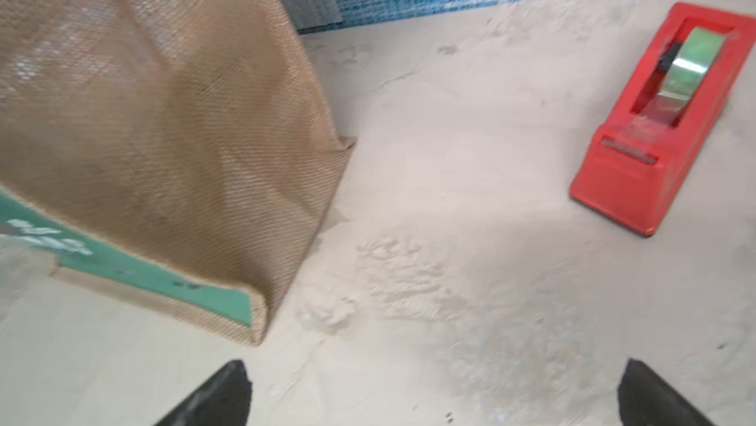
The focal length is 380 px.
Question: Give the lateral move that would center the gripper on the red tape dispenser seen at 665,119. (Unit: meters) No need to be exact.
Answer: right 0.15 meters

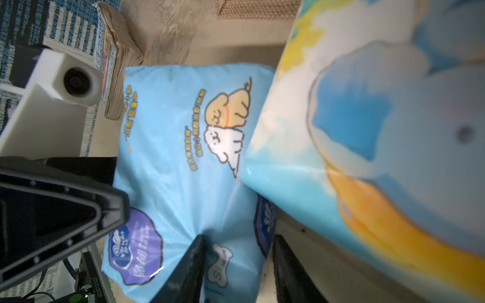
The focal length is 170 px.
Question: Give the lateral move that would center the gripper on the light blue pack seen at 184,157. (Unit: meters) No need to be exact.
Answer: left 0.03 meters

